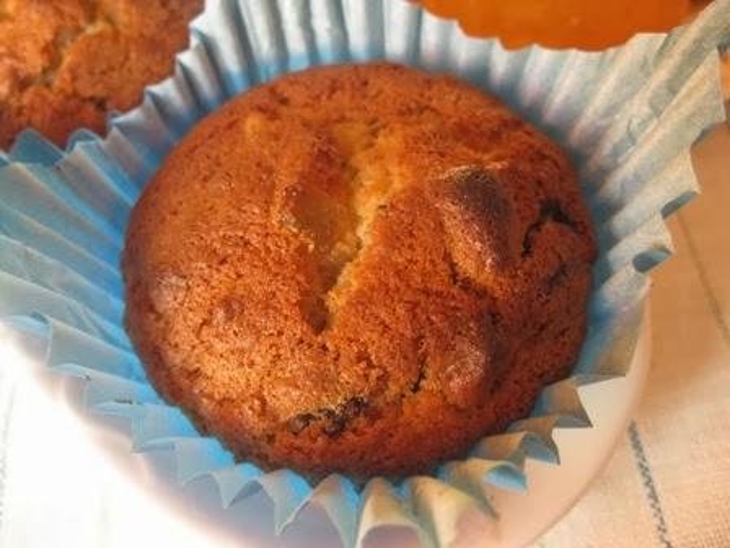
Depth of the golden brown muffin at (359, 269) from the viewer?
I'd estimate 19.5 cm.
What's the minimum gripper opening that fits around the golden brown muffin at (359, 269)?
Probably around 6.7 cm.
